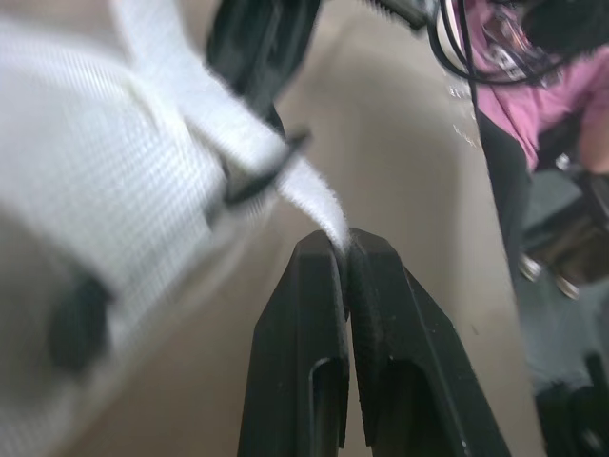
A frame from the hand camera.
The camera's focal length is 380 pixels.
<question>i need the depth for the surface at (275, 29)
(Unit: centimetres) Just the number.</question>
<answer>10.9</answer>
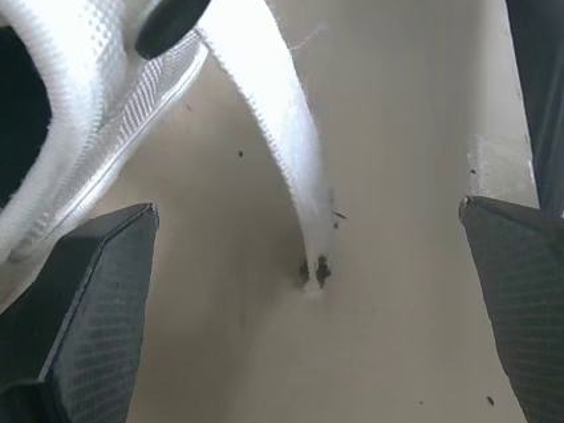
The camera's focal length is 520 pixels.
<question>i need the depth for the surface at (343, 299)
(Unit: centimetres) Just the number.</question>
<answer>12.9</answer>
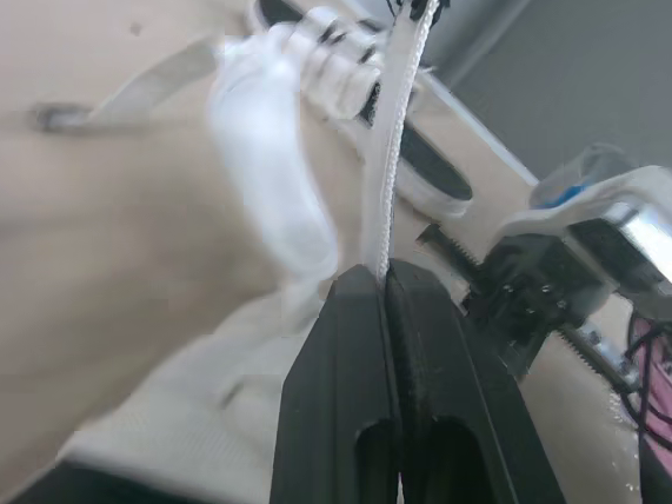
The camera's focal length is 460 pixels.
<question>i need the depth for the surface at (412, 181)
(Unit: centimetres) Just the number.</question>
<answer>36.8</answer>
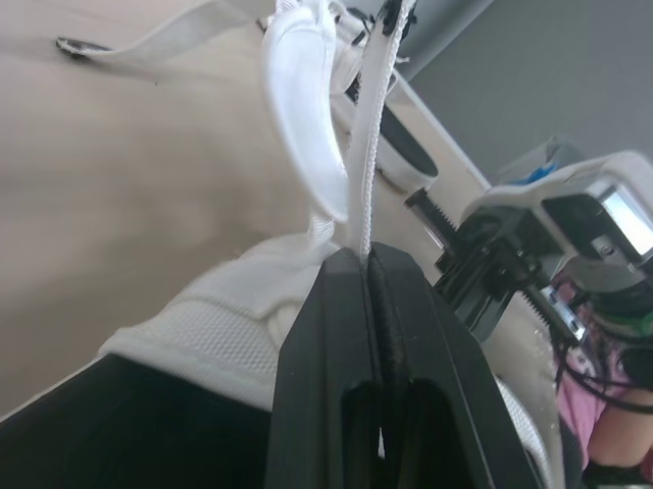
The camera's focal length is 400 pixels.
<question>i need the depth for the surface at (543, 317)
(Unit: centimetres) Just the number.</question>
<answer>22.3</answer>
